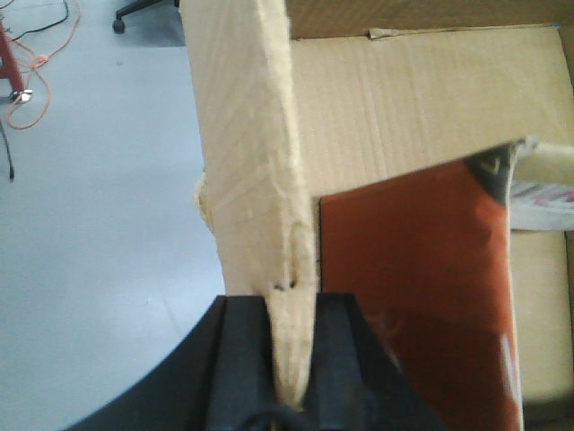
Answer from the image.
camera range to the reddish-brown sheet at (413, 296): 19 cm
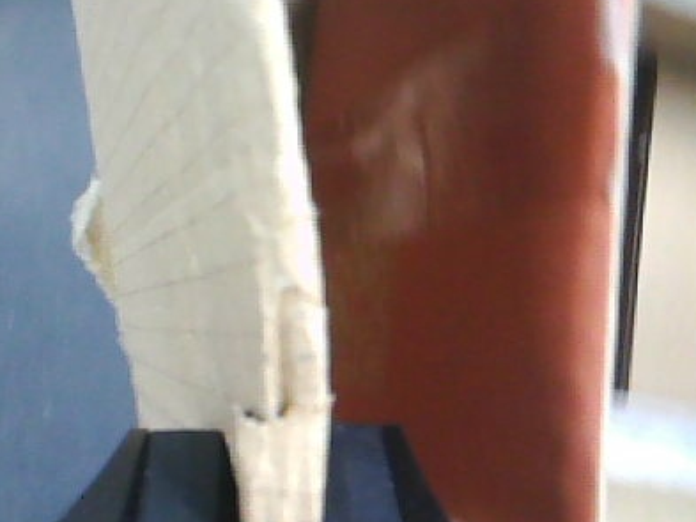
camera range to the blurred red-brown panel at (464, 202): 23 cm
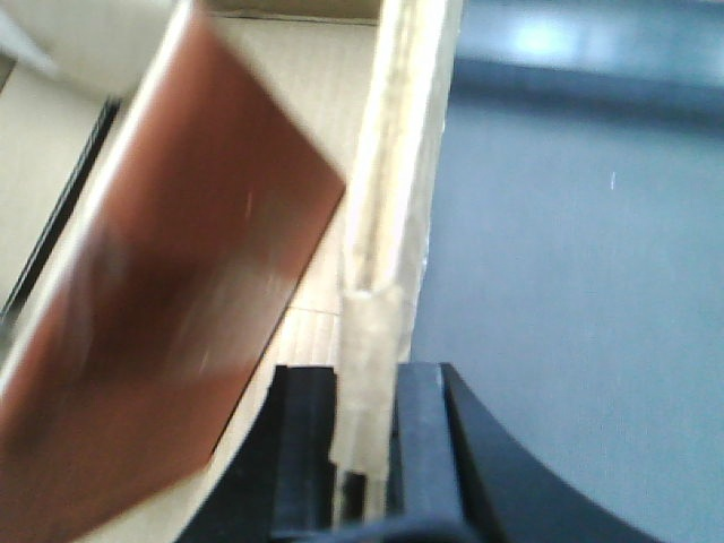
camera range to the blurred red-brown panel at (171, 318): 17 cm
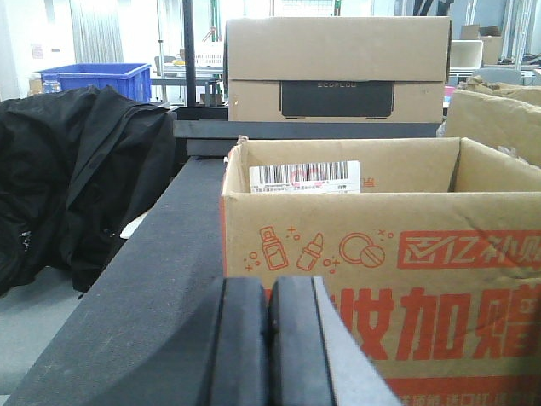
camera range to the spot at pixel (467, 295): 25 cm
